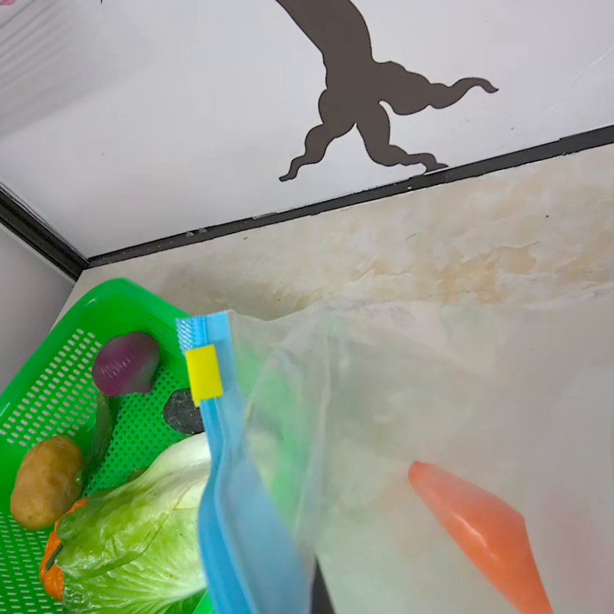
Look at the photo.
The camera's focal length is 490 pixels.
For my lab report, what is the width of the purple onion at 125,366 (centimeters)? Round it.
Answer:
6 cm
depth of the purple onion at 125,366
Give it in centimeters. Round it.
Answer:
50 cm
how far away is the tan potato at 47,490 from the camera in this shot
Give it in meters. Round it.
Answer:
0.47 m
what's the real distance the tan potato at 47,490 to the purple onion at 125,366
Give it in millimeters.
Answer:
129 mm
